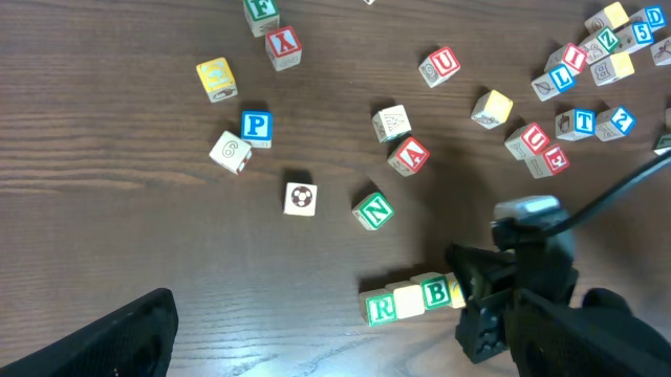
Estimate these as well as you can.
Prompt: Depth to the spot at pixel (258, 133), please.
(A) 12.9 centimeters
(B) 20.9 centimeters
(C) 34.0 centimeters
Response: C

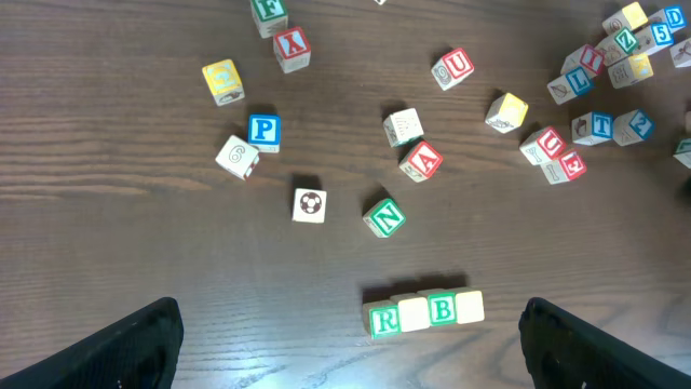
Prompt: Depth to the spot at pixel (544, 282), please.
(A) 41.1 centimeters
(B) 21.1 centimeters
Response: A

